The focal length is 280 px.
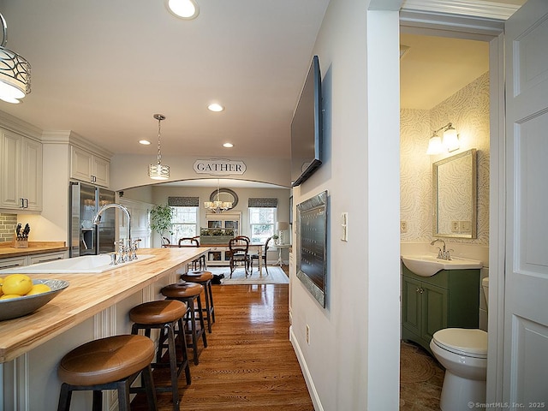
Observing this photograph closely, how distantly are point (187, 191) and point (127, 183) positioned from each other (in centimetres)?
373

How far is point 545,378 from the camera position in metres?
1.07

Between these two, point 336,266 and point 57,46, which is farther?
point 57,46

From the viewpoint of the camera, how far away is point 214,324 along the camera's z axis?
3381 millimetres

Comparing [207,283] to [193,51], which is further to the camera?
[207,283]

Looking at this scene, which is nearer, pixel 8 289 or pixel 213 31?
pixel 8 289

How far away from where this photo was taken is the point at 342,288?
1.27 meters

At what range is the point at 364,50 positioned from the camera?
103 cm

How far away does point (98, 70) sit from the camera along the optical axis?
88.7 inches

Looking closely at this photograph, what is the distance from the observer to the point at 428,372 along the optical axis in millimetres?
2211

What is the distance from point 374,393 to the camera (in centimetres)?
96

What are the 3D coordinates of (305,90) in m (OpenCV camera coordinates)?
(0.20, -0.75, 1.81)

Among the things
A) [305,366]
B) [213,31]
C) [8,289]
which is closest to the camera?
[8,289]

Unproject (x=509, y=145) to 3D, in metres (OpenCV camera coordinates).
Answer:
(1.06, -0.27, 1.26)

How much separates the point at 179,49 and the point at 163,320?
1.84 m

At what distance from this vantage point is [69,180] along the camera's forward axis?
12.9 ft

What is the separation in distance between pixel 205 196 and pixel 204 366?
22.3 ft

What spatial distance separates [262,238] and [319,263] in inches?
292

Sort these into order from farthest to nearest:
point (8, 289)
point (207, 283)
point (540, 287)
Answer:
1. point (207, 283)
2. point (540, 287)
3. point (8, 289)

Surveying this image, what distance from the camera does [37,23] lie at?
1.72m

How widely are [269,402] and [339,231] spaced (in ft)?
4.54

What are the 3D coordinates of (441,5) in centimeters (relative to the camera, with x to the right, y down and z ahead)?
(70, -83, 116)

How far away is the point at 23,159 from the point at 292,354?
4.00m
